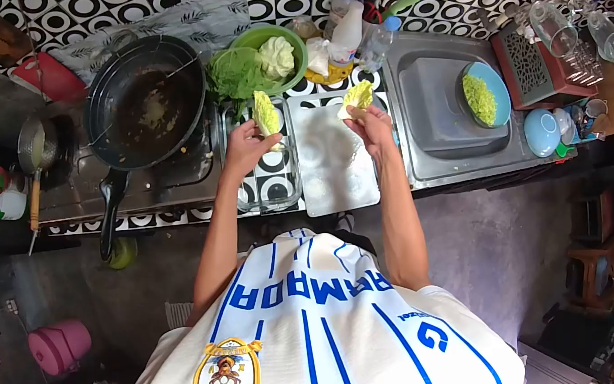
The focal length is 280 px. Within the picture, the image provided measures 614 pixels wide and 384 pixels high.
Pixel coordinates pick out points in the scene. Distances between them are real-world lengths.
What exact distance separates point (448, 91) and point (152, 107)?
82.7 centimetres

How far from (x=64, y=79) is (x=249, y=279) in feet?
2.986

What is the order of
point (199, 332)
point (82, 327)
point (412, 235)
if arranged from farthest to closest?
1. point (82, 327)
2. point (412, 235)
3. point (199, 332)

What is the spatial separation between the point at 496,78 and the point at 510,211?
153.0cm

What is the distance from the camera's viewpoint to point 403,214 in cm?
49.1

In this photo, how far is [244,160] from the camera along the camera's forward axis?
0.508 m

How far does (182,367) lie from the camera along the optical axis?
0.678ft

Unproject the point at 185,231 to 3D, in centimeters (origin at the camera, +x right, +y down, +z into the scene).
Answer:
(-72.0, 24.3, 152.3)

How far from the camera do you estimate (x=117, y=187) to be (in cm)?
45.8

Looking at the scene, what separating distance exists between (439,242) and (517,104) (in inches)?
42.81

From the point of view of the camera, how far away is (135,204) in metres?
0.675

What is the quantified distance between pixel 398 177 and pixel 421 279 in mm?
194

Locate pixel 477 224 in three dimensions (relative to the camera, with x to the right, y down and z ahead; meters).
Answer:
(1.199, 0.239, 1.661)

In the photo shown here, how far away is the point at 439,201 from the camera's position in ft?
5.460

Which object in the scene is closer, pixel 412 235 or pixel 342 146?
pixel 412 235

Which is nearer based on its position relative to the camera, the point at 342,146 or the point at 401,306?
the point at 401,306

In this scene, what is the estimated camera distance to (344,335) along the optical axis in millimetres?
252

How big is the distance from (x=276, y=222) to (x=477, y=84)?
1160 mm

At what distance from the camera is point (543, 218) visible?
1916mm

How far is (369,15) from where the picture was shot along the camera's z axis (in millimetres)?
595

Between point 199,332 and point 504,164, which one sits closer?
point 199,332

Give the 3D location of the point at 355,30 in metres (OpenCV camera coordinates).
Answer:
(0.121, -0.380, 0.567)

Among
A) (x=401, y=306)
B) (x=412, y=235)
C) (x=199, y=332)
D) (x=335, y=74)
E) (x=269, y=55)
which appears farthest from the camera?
(x=335, y=74)
